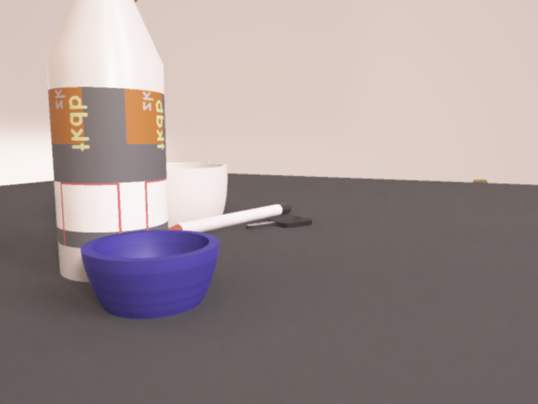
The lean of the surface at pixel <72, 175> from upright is 0°.
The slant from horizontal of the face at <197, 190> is 87°.
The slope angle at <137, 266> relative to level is 85°.
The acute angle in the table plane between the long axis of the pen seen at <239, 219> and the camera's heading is 37°.
